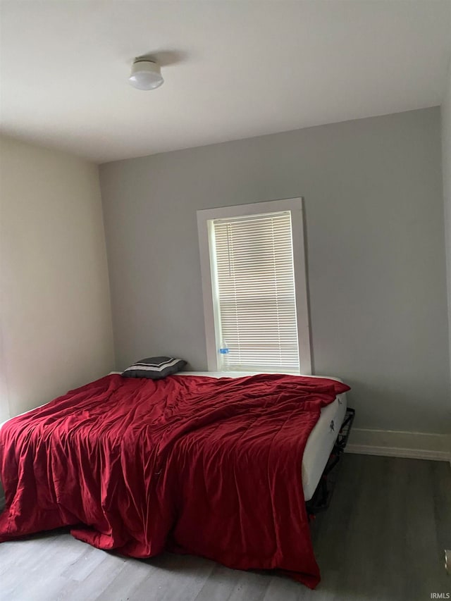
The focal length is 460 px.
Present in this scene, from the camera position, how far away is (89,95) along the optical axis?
2570 millimetres

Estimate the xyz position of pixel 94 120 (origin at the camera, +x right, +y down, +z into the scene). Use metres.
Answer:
(-0.84, -1.16, 2.99)

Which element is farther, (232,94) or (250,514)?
(232,94)

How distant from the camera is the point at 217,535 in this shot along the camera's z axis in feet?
7.61

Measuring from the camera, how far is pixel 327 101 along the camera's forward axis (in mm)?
2893

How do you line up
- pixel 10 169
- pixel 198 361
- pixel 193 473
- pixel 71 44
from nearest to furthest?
pixel 71 44 → pixel 193 473 → pixel 10 169 → pixel 198 361

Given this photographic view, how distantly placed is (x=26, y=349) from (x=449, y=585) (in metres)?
2.86

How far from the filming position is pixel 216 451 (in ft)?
7.72

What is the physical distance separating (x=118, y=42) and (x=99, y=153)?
6.16ft

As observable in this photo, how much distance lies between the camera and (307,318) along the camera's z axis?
11.6 feet

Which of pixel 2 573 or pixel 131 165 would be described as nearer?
pixel 2 573

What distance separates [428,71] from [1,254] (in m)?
2.85

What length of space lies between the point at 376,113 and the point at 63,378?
119 inches

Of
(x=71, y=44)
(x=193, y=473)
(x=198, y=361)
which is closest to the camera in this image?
(x=71, y=44)

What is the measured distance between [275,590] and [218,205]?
8.77 ft

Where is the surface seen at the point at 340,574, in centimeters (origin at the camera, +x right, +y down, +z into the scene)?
(54, 130, 219)

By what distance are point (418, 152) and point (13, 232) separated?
2.86 metres

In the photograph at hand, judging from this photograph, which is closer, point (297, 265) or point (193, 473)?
point (193, 473)

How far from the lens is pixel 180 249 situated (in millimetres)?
3912

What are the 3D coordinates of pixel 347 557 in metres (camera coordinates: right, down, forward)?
(0.61, 1.28, 2.31)

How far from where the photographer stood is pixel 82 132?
322cm

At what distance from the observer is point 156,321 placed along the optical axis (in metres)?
4.07

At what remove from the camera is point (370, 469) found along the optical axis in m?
3.19
